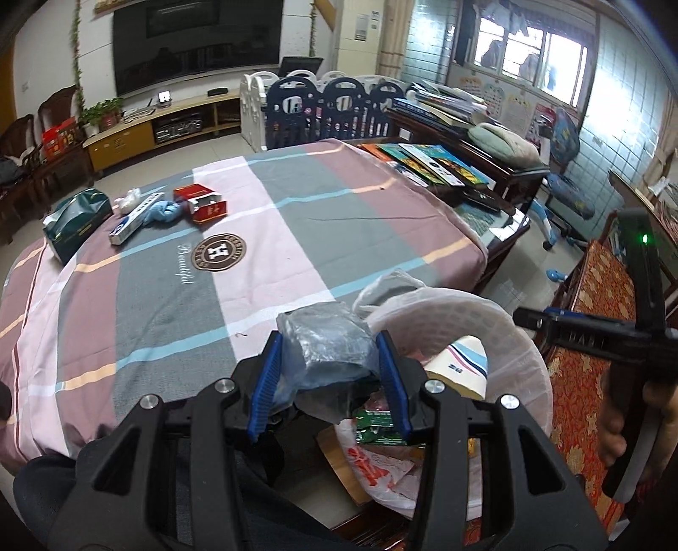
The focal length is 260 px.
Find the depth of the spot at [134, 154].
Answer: around 1593 mm
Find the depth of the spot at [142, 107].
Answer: around 1628 mm
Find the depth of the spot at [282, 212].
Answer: around 425 mm
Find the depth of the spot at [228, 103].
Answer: around 1855 mm
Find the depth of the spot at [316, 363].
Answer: around 103 mm
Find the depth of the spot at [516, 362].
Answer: around 274 mm
